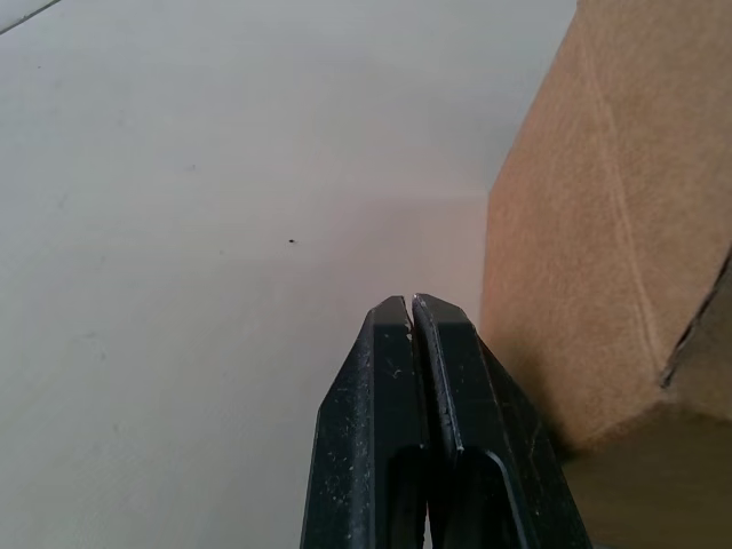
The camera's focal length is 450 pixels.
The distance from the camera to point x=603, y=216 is 2.7 inches.
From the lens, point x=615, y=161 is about 2.7 inches away.
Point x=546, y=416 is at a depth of 2.9 inches.
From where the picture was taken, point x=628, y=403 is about 2.2 inches away.
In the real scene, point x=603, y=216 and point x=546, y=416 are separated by 1.3 inches, point to point.
